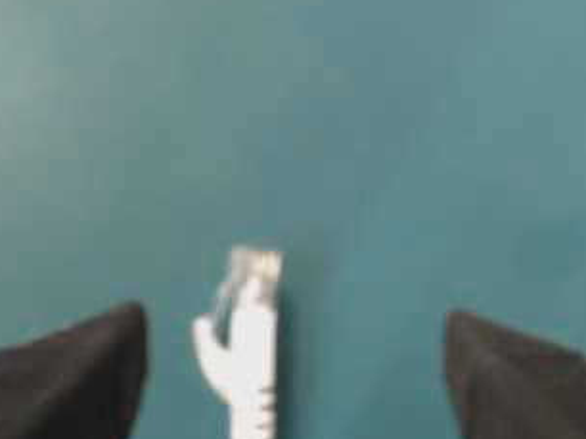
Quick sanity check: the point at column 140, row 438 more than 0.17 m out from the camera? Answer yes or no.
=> yes
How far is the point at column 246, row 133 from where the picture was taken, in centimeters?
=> 24.4
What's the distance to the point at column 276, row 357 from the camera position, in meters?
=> 0.226
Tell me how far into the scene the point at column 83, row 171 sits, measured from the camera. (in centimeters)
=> 23.6
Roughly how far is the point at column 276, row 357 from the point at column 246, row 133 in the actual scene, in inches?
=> 1.8
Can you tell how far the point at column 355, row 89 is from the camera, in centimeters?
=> 25.1
